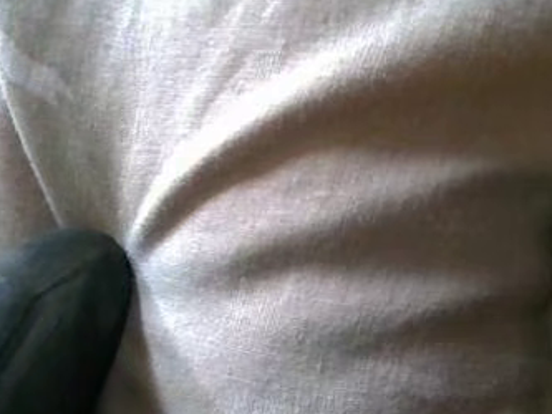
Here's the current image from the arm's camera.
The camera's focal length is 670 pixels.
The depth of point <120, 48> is 9 cm.
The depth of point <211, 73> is 8 cm.
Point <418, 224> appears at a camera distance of 8 cm.
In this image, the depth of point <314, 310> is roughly 8 cm.
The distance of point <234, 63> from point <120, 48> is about 2 cm.
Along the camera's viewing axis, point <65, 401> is 8 cm out.
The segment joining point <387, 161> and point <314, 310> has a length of 2 cm.
